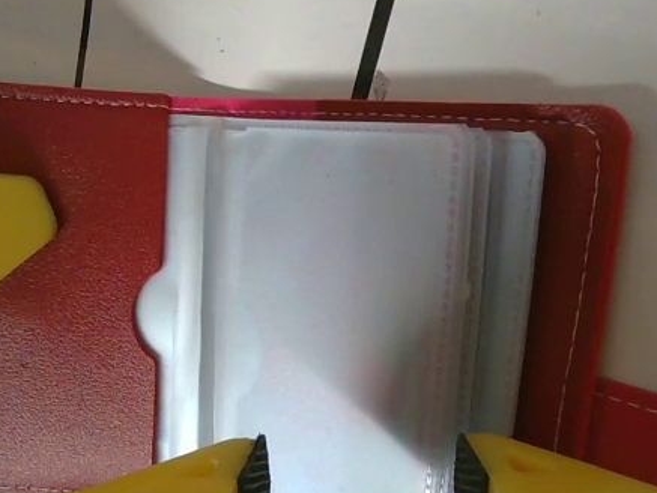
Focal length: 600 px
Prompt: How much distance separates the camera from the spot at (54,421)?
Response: 14.9 centimeters.

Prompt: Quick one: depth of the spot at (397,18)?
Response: 10.8 centimeters.

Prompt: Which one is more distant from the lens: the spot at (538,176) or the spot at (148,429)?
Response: The spot at (148,429).

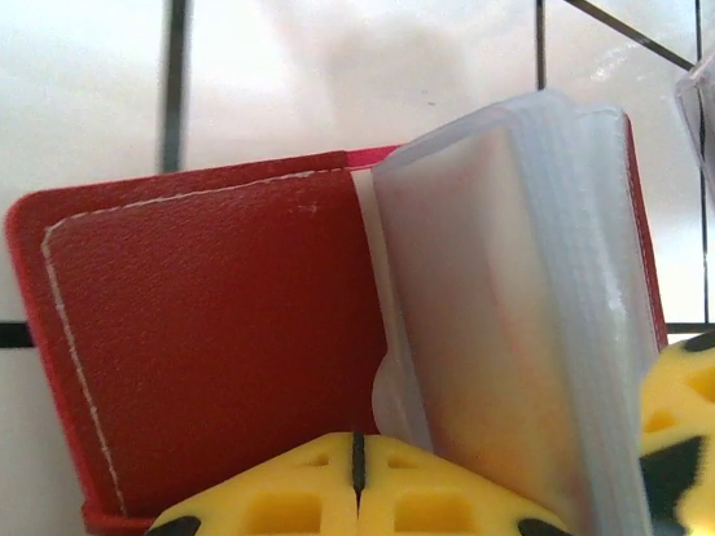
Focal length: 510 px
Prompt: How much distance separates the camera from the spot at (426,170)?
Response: 8.8 centimeters.

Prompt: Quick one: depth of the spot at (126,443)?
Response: 7.7 centimeters.

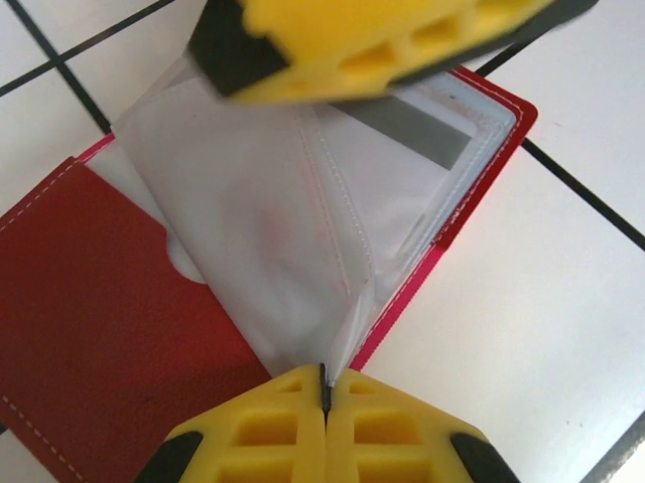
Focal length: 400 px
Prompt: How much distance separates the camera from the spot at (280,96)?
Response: 8.0 centimeters.

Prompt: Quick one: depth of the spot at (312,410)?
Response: 7.0 centimeters.

